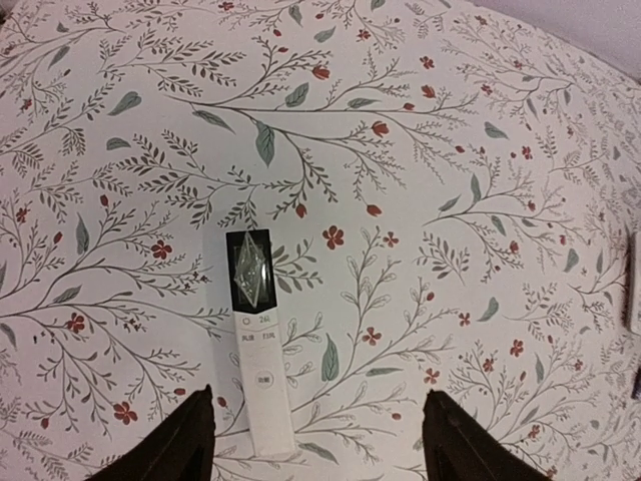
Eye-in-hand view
distance camera the slim remote seen at (259, 350)
(Unit: millimetres) Leave out the unit.
=> 205
Which object lies further away from the lens, the surface at (261, 265) or the surface at (592, 193)?
=> surface at (592, 193)
So how far away from us is the surface at (72, 212) in this picture (millimetres)? Leave out the unit.
=> 222
